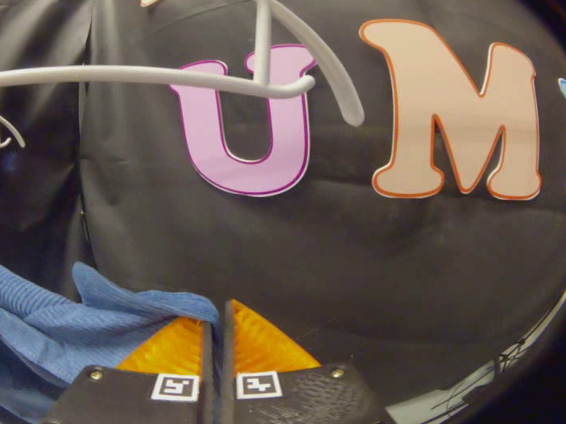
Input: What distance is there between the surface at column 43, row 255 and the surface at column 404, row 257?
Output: Best guess: 81.0 cm.
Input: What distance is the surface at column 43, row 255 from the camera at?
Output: Looks like 43.8 cm.
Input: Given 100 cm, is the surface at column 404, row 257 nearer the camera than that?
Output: yes
